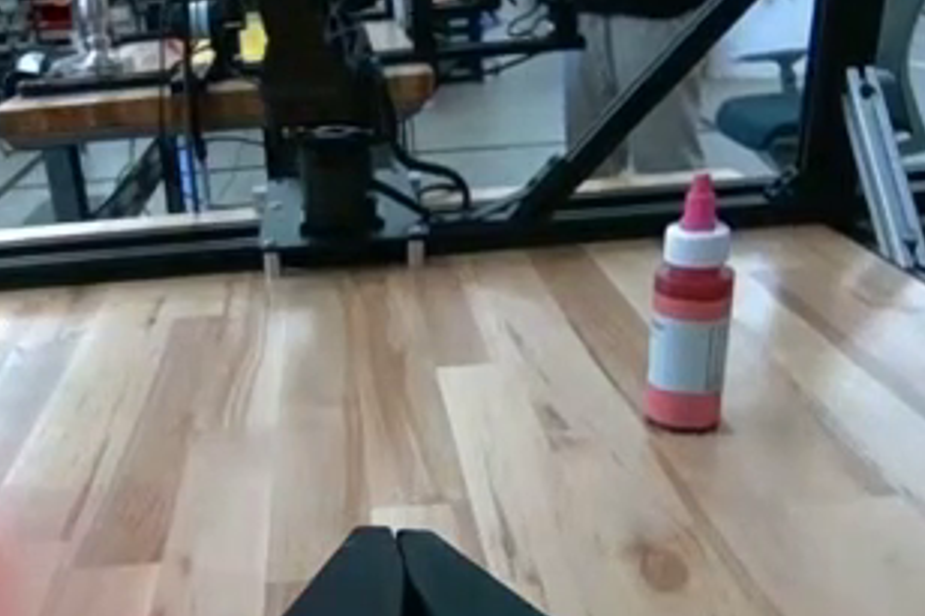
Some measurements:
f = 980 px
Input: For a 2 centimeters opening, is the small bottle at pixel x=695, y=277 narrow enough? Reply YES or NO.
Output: NO
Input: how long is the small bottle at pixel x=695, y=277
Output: 11.8 centimeters
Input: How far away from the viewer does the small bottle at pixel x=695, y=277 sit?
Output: 43.2 centimeters
